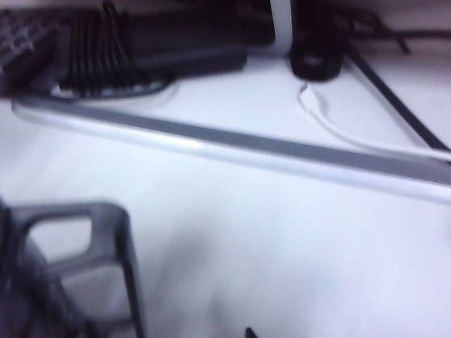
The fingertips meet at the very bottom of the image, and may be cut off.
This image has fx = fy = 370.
Only counting the approach direction, the square handle located at (98, 275) is forward of the fingertip plane by 2.6 inches.
The sideways correction needed to align the end effector with the square handle located at (98, 275) is 1.6 inches to the left.
